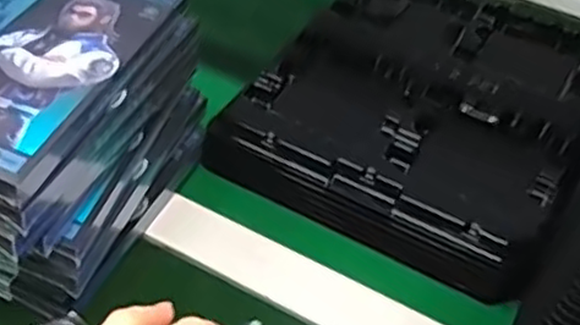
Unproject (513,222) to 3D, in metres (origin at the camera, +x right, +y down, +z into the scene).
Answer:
(0.143, 0.039, 0.496)

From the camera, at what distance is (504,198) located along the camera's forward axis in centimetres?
50.7

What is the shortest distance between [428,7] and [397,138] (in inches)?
8.10

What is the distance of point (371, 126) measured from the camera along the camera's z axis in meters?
0.522

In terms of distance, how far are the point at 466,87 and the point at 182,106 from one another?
210 mm

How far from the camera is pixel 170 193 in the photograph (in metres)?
0.483

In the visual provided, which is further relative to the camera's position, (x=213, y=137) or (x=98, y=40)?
(x=213, y=137)

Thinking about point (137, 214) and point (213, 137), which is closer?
point (137, 214)

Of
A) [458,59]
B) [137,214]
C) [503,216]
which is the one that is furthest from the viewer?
[458,59]

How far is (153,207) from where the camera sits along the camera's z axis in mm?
473

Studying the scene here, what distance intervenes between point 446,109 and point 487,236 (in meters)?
0.121

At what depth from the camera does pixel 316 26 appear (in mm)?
573

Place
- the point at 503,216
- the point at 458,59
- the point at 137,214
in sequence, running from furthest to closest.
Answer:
the point at 458,59
the point at 503,216
the point at 137,214

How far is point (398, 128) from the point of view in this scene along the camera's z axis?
1.651ft

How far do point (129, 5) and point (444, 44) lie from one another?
0.284m

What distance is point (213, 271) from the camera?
456 millimetres

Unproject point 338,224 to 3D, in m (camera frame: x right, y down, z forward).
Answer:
(0.031, 0.039, 0.486)

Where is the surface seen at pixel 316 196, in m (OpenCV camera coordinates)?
(0.017, 0.021, 0.486)

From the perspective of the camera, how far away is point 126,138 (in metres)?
0.386

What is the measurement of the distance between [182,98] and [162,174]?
1.98 inches

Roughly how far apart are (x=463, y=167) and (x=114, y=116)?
25.5 centimetres

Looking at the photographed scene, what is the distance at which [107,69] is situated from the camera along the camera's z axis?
14.08 inches

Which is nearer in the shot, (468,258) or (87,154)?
(87,154)
